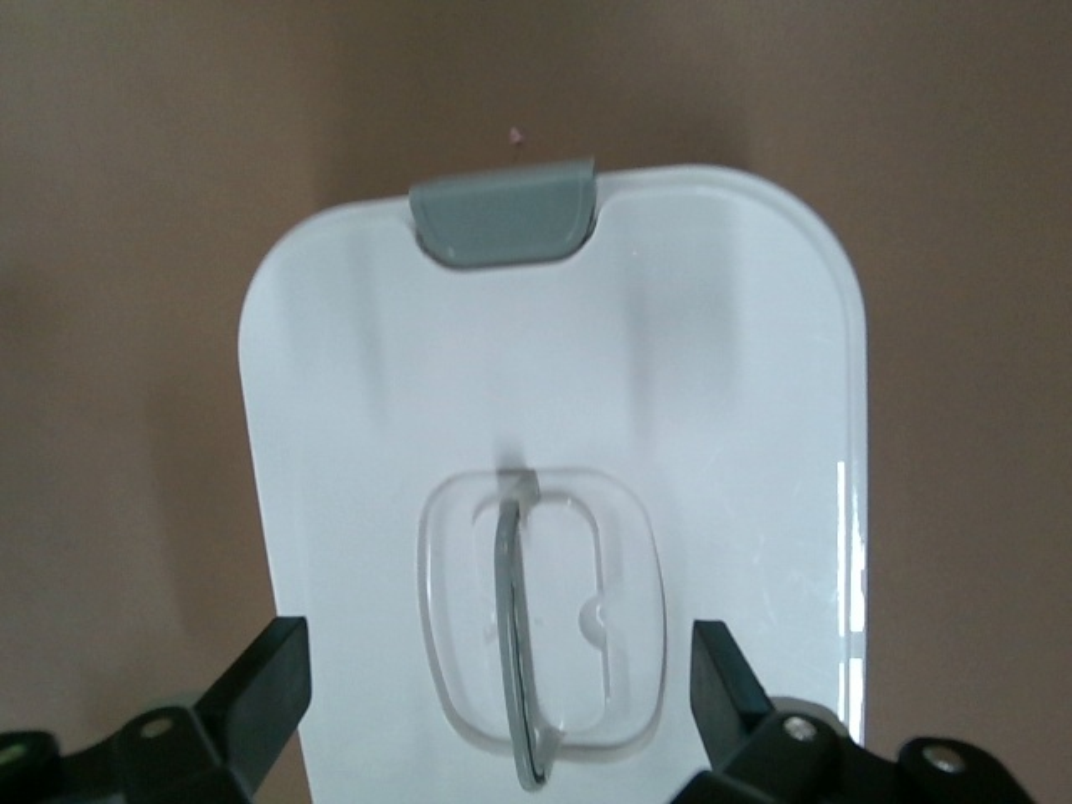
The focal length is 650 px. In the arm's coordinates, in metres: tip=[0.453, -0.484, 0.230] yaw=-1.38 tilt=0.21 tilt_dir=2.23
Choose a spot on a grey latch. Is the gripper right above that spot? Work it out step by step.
Grey latch: at (515, 216)
Spot straight below the gripper: (556, 531)
Offset right in the picture ≈ -0.010 m
Offset up in the picture ≈ 0.115 m
Picture right, in the arm's axes = (cos(yaw), sin(yaw)) = (cos(-1.38), sin(-1.38)) = (0.190, -0.982)
Picture up, in the arm's axes = (-sin(yaw), cos(yaw)) = (0.982, 0.190)
Move = offset right * picture right + offset up * picture up = -0.010 * (0.190, -0.982) + 0.115 * (0.982, 0.190) = (0.111, 0.032) m
Goal = tip + move = (0.453, -0.484) + (0.111, 0.032) = (0.564, -0.452) m
Distance to move = sqrt(0.111^2 + 0.032^2) = 0.116 m
Lined up (within 0.02 m)? 0.116 >= 0.02, so no
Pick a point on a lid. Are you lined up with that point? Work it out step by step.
Lid: at (533, 468)
Spot straight below the gripper: (556, 531)
Offset right in the picture ≈ -0.007 m
Offset up in the picture ≈ 0.026 m
Picture right, in the arm's axes = (cos(yaw), sin(yaw)) = (cos(-1.38), sin(-1.38)) = (0.190, -0.982)
Picture up, in the arm's axes = (-sin(yaw), cos(yaw)) = (0.982, 0.190)
Move = offset right * picture right + offset up * picture up = -0.007 * (0.190, -0.982) + 0.026 * (0.982, 0.190) = (0.024, 0.012) m
Goal = tip + move = (0.453, -0.484) + (0.024, 0.012) = (0.477, -0.472) m
Distance to move = sqrt(0.024^2 + 0.012^2) = 0.027 m
Lined up (within 0.02 m)? 0.027 >= 0.02, so no
